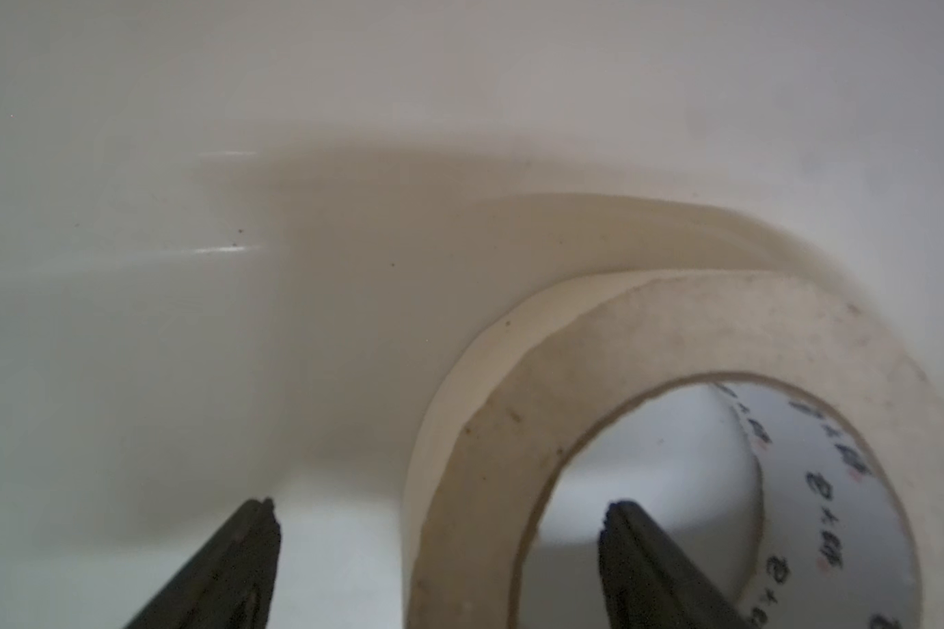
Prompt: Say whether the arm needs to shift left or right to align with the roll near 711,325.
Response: right

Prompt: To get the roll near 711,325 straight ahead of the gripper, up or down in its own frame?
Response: up

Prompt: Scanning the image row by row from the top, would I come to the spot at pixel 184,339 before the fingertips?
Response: yes

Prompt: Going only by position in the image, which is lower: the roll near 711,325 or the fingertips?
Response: the fingertips

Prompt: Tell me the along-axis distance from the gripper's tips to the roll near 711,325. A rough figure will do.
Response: 1 centimetre

